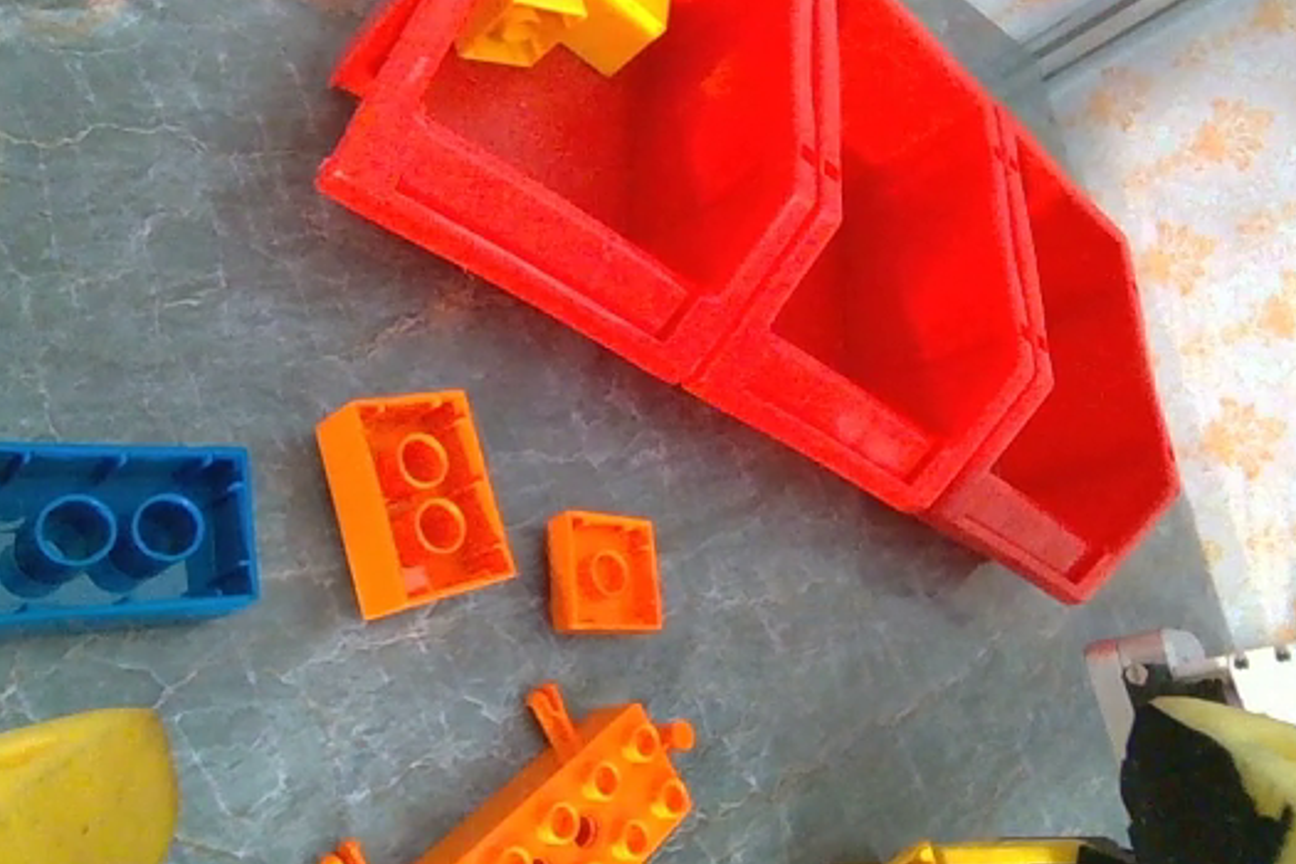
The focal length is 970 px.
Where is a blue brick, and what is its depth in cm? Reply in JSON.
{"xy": [80, 539], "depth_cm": 18.0}
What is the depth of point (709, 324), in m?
0.282
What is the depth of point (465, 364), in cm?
27.5
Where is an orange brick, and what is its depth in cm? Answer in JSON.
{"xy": [403, 455], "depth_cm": 23.3}
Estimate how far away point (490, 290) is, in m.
0.290
